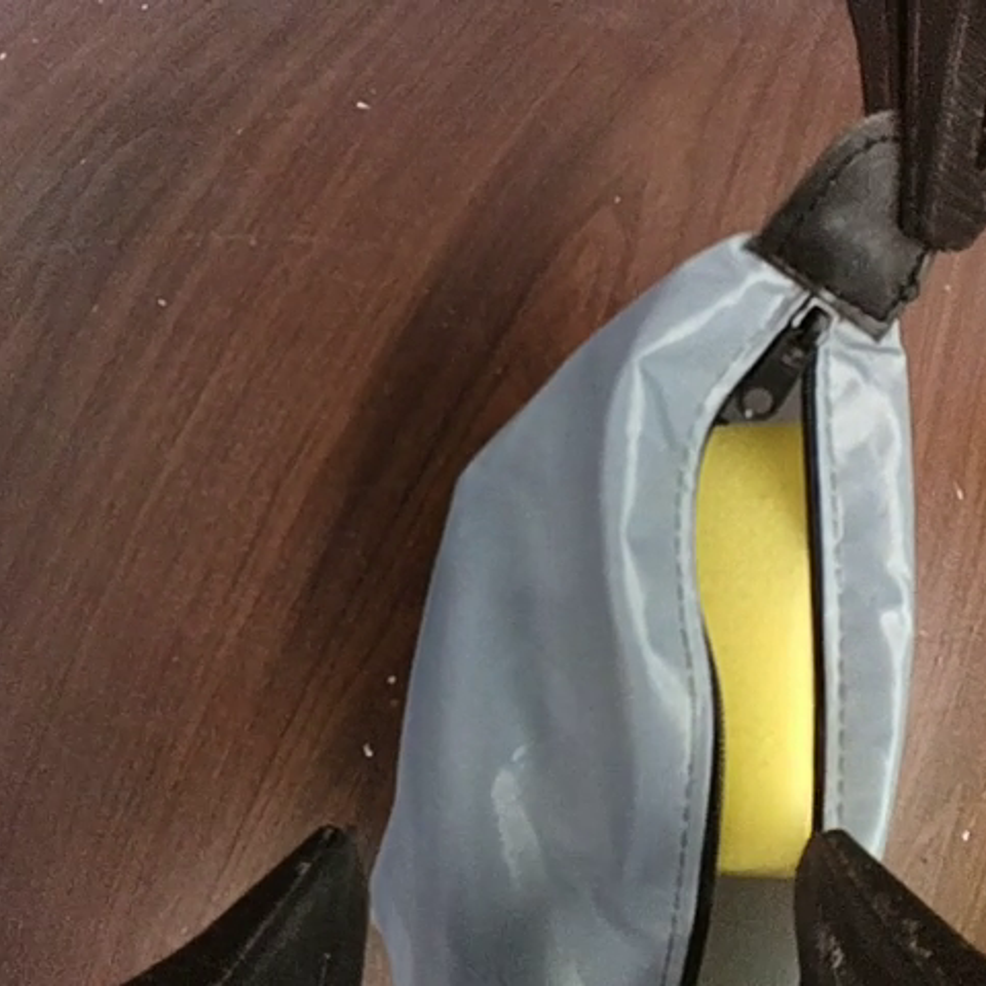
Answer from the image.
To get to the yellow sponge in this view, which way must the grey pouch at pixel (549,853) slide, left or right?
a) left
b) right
b)
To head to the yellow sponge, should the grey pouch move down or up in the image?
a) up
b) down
a)
